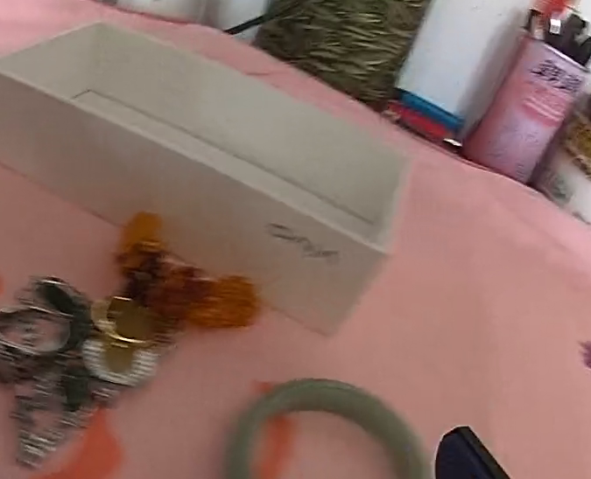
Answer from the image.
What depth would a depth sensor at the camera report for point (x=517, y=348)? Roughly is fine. 25 cm.
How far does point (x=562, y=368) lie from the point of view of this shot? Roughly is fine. 25 cm.
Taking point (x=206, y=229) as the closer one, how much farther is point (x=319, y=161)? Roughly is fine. 8 cm.
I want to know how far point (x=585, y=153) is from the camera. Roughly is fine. 35 cm.
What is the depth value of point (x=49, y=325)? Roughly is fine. 16 cm.
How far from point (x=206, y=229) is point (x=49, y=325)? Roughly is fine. 7 cm.
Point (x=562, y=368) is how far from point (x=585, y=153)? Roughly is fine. 18 cm.
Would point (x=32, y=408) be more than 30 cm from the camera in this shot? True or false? False.
